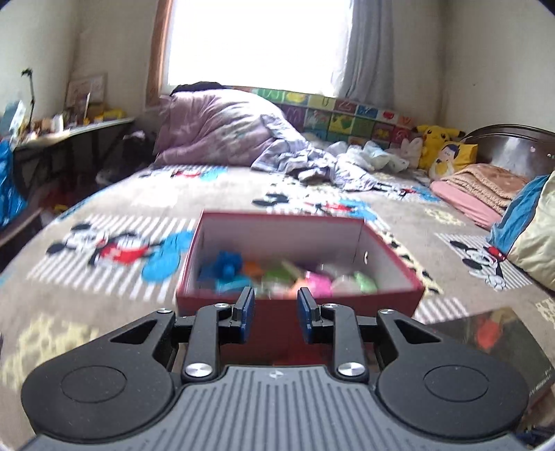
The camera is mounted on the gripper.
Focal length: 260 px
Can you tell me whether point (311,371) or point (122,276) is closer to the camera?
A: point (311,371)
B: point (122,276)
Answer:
A
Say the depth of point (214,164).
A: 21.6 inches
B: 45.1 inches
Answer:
B
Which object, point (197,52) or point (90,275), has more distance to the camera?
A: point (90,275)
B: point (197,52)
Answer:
B
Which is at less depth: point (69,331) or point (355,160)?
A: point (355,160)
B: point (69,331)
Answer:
B
